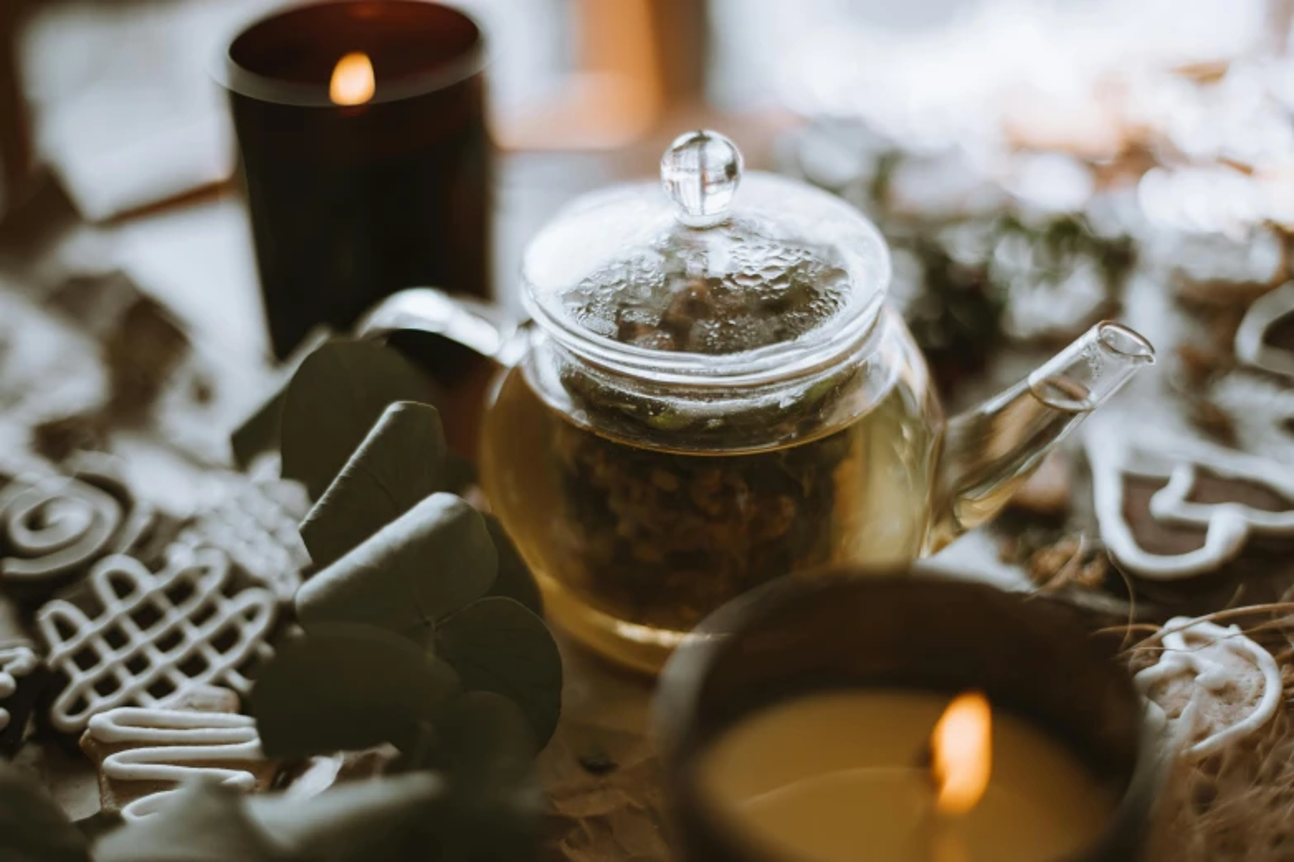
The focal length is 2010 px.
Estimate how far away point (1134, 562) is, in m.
0.465
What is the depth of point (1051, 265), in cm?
54.8
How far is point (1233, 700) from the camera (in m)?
0.420
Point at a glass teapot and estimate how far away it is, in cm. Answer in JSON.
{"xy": [731, 402], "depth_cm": 41.5}
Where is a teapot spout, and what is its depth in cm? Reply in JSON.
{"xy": [1027, 426], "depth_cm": 43.4}
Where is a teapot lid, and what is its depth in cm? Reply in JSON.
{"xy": [708, 266], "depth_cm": 42.0}
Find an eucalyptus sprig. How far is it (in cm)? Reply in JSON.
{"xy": [395, 568], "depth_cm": 38.8}
